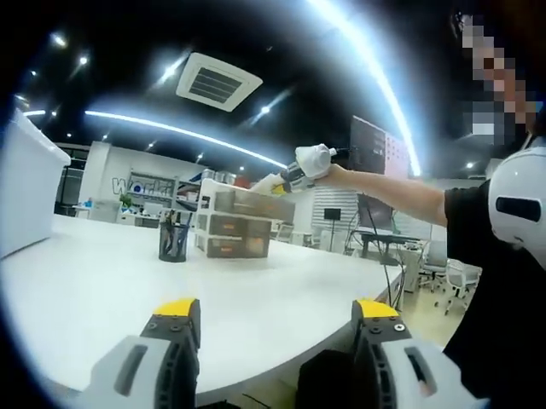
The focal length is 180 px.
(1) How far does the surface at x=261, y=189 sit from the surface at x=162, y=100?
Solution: 3.3 metres
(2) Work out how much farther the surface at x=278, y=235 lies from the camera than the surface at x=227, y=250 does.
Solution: 3.6 metres
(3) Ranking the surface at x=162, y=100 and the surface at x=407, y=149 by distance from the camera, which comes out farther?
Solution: the surface at x=162, y=100
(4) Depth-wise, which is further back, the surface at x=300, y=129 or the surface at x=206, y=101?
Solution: the surface at x=300, y=129
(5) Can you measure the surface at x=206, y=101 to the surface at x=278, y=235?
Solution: 3.1 metres
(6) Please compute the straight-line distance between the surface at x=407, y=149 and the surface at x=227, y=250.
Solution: 1.4 metres
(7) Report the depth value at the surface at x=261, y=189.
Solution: 0.5 metres
